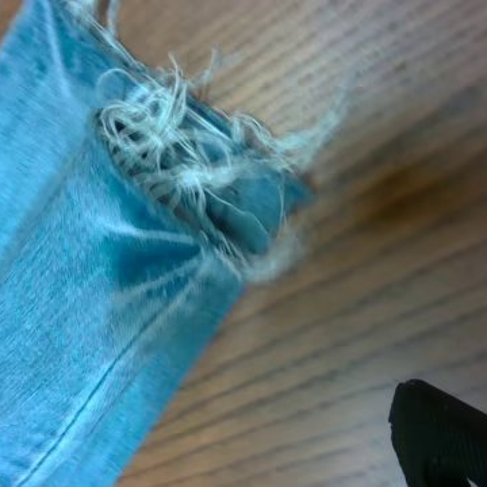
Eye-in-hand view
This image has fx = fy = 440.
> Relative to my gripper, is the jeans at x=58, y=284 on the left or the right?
left
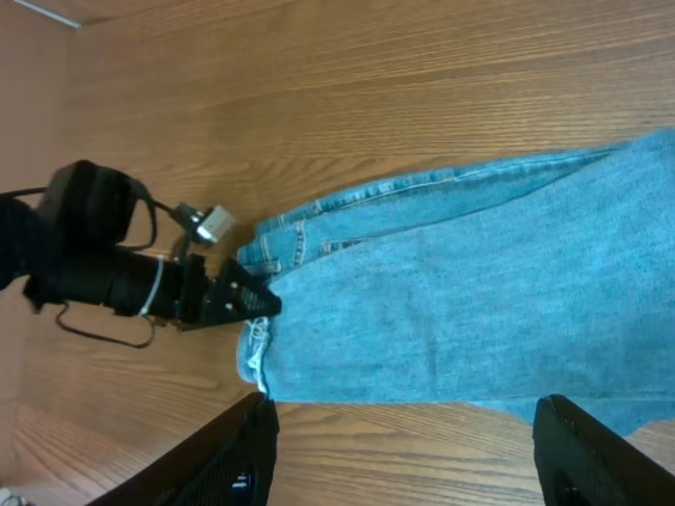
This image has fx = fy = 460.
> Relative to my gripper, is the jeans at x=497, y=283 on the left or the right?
right
